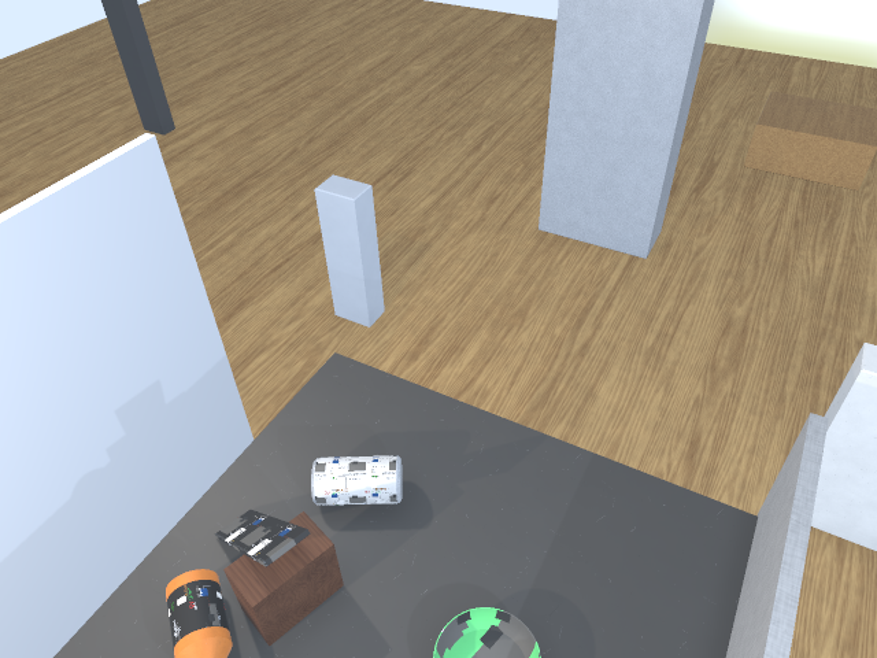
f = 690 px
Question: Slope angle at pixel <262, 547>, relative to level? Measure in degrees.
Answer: 42°

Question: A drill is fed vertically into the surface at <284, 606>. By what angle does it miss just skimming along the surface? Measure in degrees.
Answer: 0°

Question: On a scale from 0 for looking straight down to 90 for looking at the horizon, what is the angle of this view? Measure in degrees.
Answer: 48°

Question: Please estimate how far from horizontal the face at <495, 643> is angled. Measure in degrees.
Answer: 0°

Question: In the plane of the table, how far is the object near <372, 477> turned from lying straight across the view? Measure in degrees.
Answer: 1°

